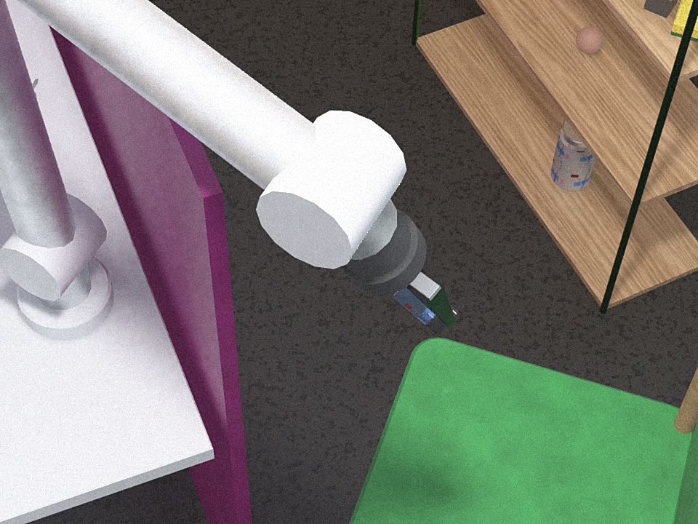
Q: what is distance of the spot at (49, 56) to the camera
(Unit: cm)
A: 215 cm
Q: I need to know if the spot at (286, 150) is closer than 300 cm to the camera. True or false?
A: True
Q: Which has the larger depth value, the spot at (105, 270) or the spot at (413, 209)?
A: The spot at (413, 209)
Q: Which sits further from the lens, the spot at (103, 238) or the spot at (472, 4)?
A: The spot at (472, 4)
Q: Length of the straight line joining the spot at (413, 209) and the spot at (49, 56)? (Unit: cm)
A: 89 cm
Q: Give me the depth of the spot at (81, 225). (Unit: cm)
A: 177 cm
Q: Compute the norm of the vector from the spot at (105, 270) to the spot at (286, 150). (Unit: cm)
A: 73 cm
